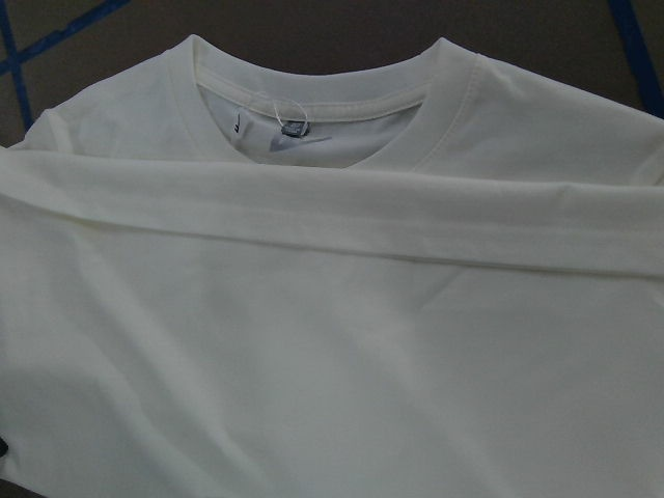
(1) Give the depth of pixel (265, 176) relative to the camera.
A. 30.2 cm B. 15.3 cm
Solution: A
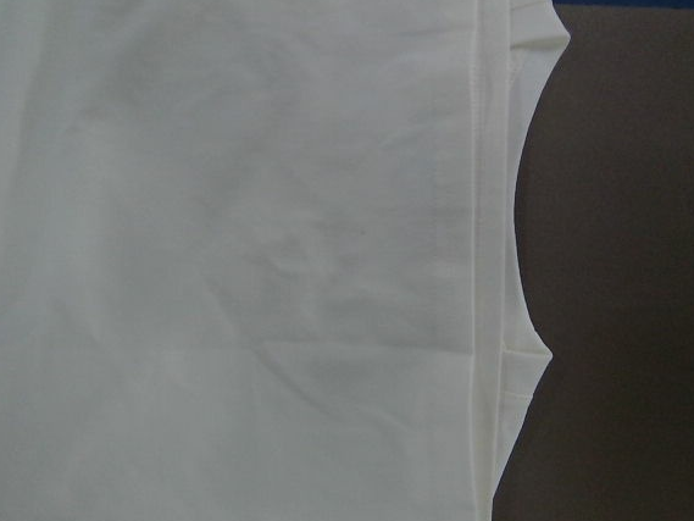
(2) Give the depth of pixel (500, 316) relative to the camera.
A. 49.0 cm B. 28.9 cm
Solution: B
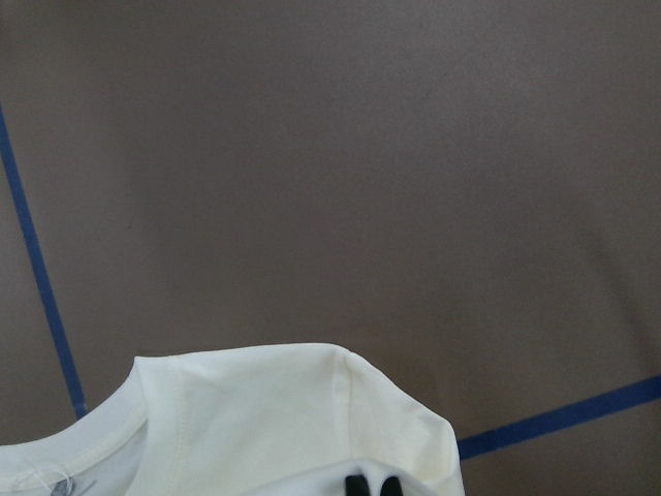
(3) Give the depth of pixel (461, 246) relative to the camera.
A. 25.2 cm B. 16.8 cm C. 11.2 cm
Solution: A
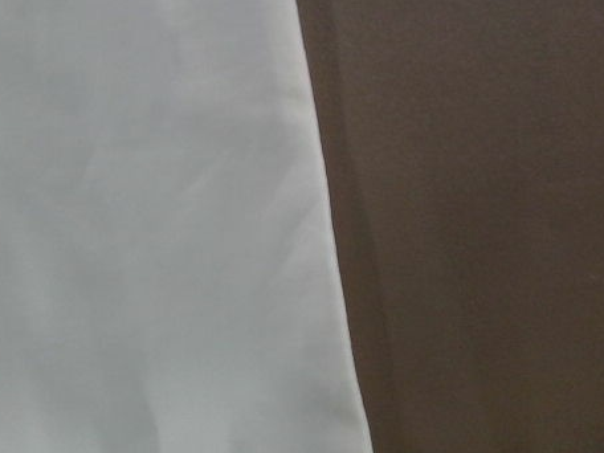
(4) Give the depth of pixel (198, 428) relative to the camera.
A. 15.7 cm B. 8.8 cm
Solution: A
